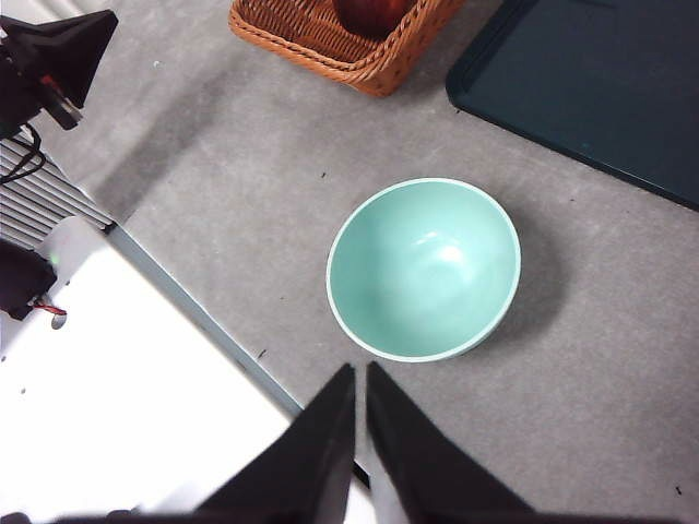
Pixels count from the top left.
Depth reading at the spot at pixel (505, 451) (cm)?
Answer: 29.2 cm
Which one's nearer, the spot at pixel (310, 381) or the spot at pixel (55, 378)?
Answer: the spot at pixel (310, 381)
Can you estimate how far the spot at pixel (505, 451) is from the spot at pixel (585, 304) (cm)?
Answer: 10.3 cm
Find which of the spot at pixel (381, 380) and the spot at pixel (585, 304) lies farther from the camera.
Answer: the spot at pixel (585, 304)
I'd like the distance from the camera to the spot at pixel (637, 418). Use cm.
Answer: 27.5 cm
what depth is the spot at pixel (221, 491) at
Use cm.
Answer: 7.1 cm
